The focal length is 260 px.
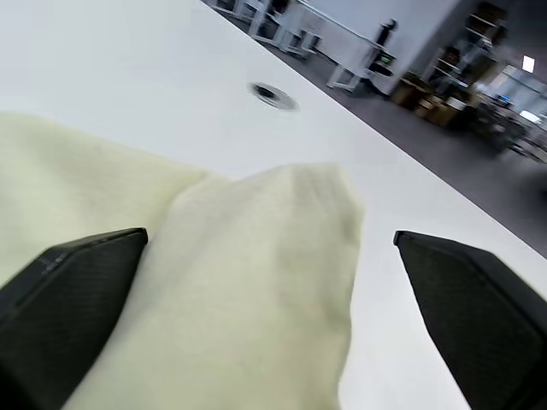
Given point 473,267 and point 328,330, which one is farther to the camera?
point 328,330

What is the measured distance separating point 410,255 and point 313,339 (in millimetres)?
43

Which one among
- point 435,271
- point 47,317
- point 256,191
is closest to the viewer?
point 47,317

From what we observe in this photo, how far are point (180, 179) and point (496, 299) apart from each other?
11.9 cm

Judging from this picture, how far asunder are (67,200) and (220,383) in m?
0.08

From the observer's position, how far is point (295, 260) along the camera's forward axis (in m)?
0.10

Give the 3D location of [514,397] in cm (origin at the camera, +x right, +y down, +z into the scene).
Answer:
(4.8, 3.5, 5.0)

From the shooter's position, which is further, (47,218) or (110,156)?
(110,156)

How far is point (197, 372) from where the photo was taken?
0.07 metres

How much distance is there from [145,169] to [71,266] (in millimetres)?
67

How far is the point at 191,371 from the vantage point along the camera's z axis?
0.07 meters

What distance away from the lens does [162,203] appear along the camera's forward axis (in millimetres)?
105

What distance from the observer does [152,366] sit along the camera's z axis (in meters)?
0.07

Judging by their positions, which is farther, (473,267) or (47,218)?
(47,218)

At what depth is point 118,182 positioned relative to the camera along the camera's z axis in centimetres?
10.7

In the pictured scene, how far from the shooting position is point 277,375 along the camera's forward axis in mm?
75

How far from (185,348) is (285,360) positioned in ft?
0.10

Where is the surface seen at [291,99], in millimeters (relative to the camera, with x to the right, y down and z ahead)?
(23, -141, 303)

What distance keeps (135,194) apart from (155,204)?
0.01 metres

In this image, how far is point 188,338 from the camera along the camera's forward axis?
7.0 cm

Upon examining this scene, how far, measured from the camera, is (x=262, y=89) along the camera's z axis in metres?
0.29

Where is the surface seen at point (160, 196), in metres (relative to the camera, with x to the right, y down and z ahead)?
(-0.047, -0.010, 0.109)

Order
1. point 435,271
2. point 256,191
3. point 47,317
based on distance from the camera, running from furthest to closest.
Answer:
point 256,191
point 435,271
point 47,317
